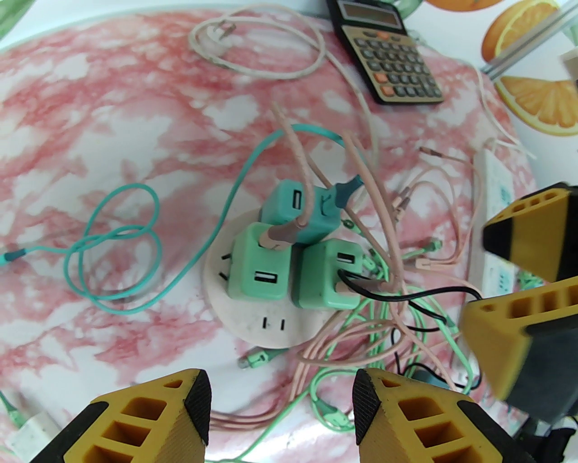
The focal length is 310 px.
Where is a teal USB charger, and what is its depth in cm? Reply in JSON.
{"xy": [322, 259], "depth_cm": 17.3}
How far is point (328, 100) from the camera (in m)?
0.299
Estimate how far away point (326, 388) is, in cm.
22.7
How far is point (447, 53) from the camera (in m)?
0.450
